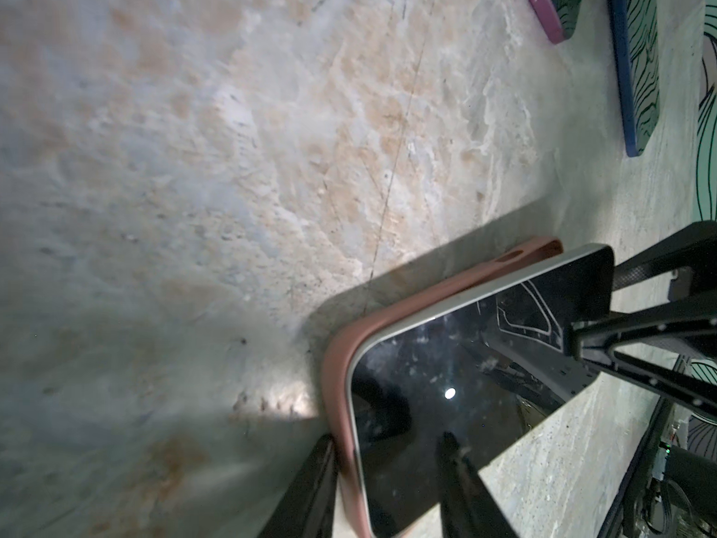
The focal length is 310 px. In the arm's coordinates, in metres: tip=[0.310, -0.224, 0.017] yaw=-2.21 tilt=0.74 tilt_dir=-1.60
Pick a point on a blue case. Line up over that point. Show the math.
Blue case: at (632, 66)
Where the gripper would land: (381, 449)
Error right in the image: about 0.228 m
Error up in the image: about 0.178 m
Image right, in the arm's axes = (cos(yaw), sin(yaw)) = (cos(-2.21), sin(-2.21)) = (-0.597, -0.803)
Image up, in the arm's axes = (-sin(yaw), cos(yaw)) = (0.803, -0.597)
Move = error right * image right + error up * image up = 0.228 * (-0.597, -0.803) + 0.178 * (0.803, -0.597) = (0.007, -0.289) m
New position = tip + move = (0.310, -0.224) + (0.007, -0.289) = (0.317, -0.513) m
Distance to move = sqrt(0.007^2 + (-0.289)^2) = 0.289 m
Lined up before moving (within 0.02 m)? 0.289 >= 0.02, so no
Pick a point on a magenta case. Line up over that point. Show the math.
Magenta case: at (550, 9)
Where the gripper would land: (381, 449)
Error right in the image: about 0.104 m
Error up in the image: about 0.163 m
Image right, in the arm's axes = (cos(yaw), sin(yaw)) = (cos(-2.21), sin(-2.21)) = (-0.597, -0.803)
Image up, in the arm's axes = (-sin(yaw), cos(yaw)) = (0.803, -0.597)
Move = error right * image right + error up * image up = 0.104 * (-0.597, -0.803) + 0.163 * (0.803, -0.597) = (0.069, -0.181) m
New position = tip + move = (0.310, -0.224) + (0.069, -0.181) = (0.379, -0.405) m
Distance to move = sqrt(0.069^2 + (-0.181)^2) = 0.194 m
Lined up before moving (within 0.02 m)? 0.194 >= 0.02, so no
